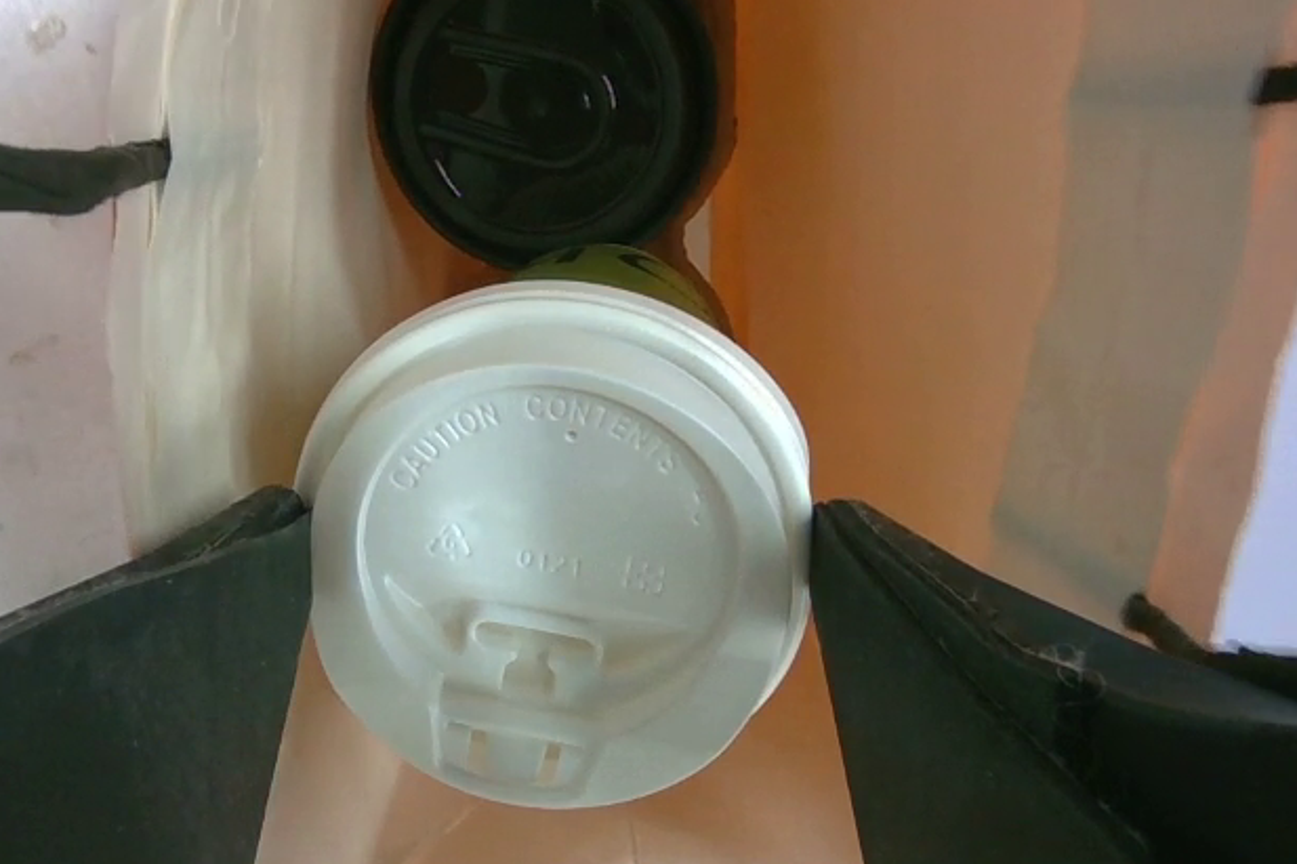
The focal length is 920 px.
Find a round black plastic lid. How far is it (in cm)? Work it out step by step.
Position in the image: (541, 55)
Opposite edges: (376, 114), (713, 53)
Size in the image = √((713 − 376)² + (114 − 53)²) = 342 px
Real size ≈ 7.3 cm
Depth = focal length × real size ÷ size in the image = 920 × 7.3 ÷ 342 = 19.6 cm
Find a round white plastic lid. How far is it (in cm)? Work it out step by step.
Position in the image: (553, 486)
Opposite edges: (533, 282), (586, 805)
Size in the image = √((586 − 533)² + (805 − 282)²) = 526 px
Real size ≈ 8.5 cm
Depth = focal length × real size ÷ size in the image = 920 × 8.5 ÷ 526 = 14.9 cm
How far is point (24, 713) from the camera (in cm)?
7.0
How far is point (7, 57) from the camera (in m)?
0.250
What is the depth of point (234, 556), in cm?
11.2
